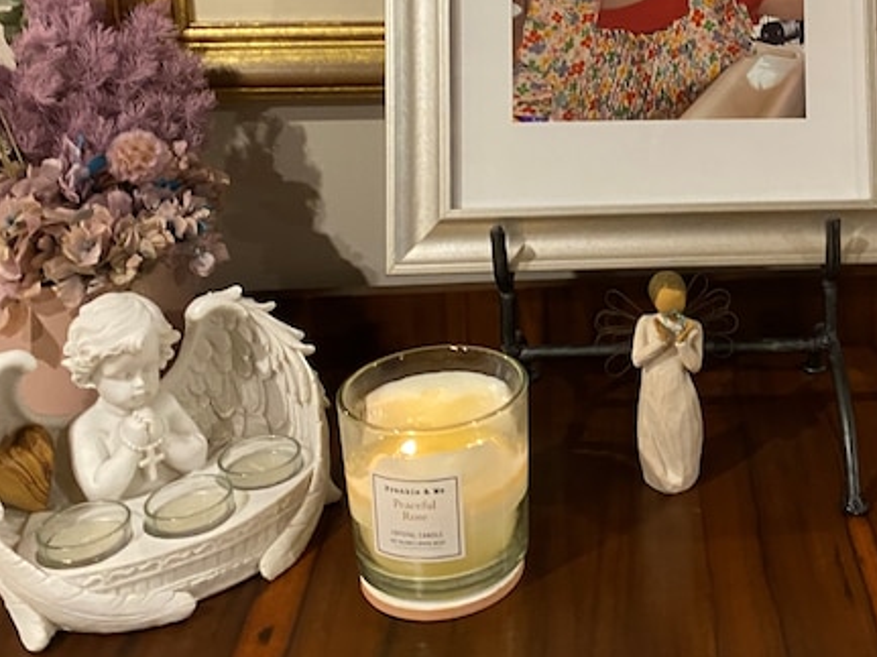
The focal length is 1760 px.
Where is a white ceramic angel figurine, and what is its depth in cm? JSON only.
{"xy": [668, 387], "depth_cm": 93.0}
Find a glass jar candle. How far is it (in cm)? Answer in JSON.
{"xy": [436, 479], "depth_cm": 83.8}
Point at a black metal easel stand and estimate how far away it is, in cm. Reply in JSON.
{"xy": [808, 344], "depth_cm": 98.5}
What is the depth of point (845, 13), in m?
0.98
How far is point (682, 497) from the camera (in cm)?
94.0
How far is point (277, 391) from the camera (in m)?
0.93
